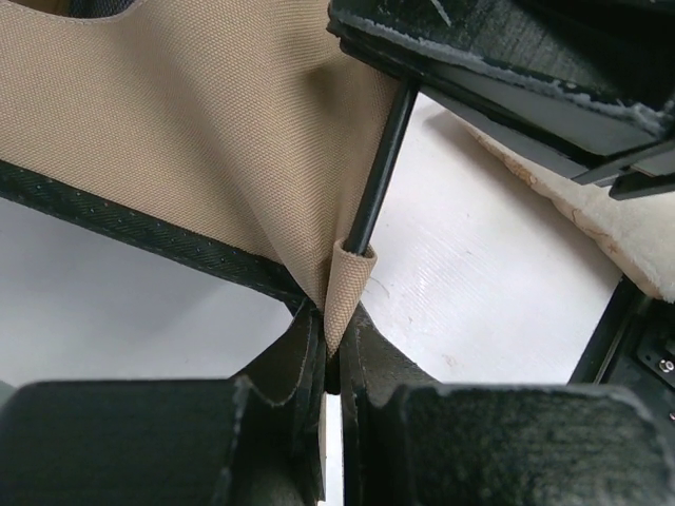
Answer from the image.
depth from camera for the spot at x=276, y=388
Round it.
7 cm.
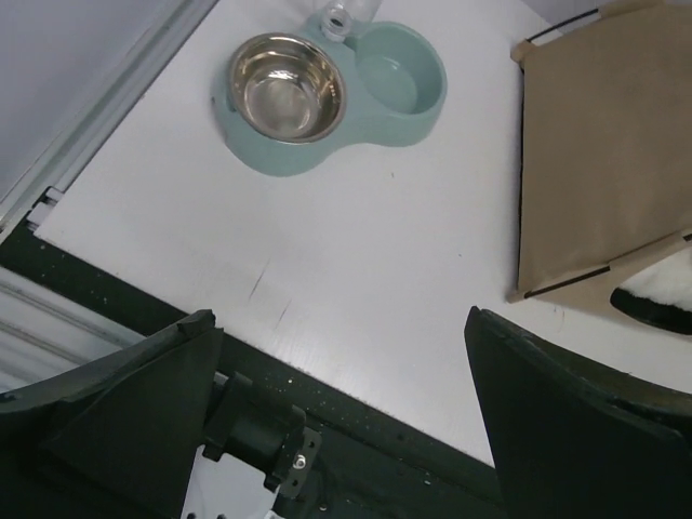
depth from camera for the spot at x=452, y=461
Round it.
50 cm.
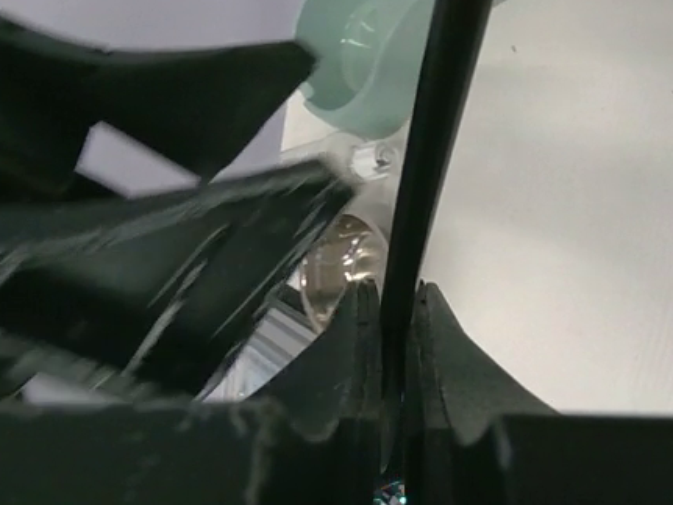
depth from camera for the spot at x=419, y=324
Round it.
11 cm.
